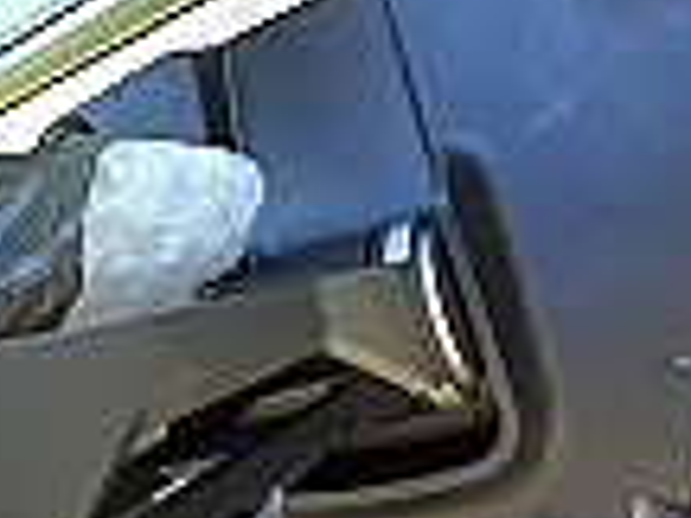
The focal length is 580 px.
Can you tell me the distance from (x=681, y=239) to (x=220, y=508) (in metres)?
0.298

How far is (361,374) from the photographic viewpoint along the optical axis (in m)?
0.284

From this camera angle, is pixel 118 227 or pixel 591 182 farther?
pixel 591 182

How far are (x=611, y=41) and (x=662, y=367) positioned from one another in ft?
0.690

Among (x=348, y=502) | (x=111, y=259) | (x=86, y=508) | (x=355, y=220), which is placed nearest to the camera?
(x=86, y=508)

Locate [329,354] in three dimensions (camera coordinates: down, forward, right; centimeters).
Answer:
(4.4, 26.9, -0.7)

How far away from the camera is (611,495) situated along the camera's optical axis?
0.339 meters

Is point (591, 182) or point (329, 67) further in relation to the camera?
point (329, 67)

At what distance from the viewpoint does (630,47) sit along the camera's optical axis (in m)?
0.358

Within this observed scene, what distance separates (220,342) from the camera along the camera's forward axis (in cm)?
19.5

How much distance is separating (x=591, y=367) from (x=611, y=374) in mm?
11

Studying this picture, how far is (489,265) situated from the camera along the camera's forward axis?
37.6 cm

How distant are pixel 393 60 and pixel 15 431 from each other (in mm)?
410

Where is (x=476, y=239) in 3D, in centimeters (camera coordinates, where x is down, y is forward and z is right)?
(-1.3, 38.1, 8.8)

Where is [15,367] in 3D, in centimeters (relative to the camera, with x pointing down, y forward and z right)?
(2.3, 12.8, -7.0)

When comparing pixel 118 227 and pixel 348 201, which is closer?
pixel 118 227

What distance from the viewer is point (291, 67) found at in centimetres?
54.0

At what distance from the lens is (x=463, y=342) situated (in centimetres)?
33.7

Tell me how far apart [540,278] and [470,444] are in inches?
4.55

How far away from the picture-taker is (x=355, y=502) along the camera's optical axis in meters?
0.385

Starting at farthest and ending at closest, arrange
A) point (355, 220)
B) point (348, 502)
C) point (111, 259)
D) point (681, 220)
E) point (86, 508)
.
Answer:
1. point (355, 220)
2. point (348, 502)
3. point (681, 220)
4. point (111, 259)
5. point (86, 508)

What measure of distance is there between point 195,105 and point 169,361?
426 millimetres

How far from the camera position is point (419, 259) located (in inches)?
12.99
